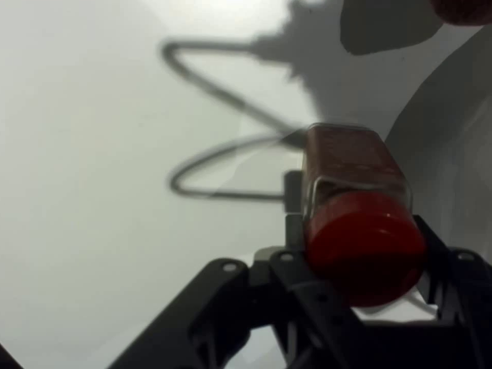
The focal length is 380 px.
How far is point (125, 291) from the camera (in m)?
0.29
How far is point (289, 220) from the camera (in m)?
0.16
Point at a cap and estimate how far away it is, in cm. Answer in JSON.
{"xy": [367, 247], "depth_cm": 12.9}
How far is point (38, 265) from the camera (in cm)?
27.9
